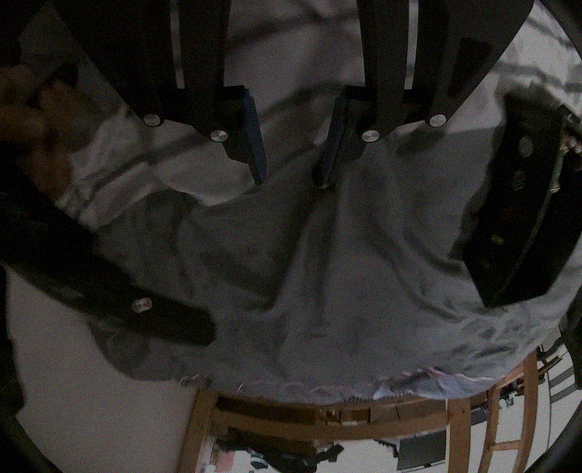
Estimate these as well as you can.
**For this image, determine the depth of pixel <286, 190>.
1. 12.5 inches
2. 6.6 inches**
2. 6.6 inches

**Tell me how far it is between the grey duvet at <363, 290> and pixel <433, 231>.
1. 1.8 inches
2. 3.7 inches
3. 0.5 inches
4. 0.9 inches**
2. 3.7 inches

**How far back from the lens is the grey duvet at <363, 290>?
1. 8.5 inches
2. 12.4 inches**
1. 8.5 inches

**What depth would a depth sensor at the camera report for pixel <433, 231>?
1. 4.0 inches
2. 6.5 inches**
2. 6.5 inches

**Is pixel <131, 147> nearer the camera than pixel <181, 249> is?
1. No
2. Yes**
2. Yes

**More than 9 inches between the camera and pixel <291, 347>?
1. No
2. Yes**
2. Yes

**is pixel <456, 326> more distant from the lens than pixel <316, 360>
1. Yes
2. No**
2. No

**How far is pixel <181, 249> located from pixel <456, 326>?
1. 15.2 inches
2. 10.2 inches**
1. 15.2 inches

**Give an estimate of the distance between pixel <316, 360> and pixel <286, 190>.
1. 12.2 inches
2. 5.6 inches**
1. 12.2 inches

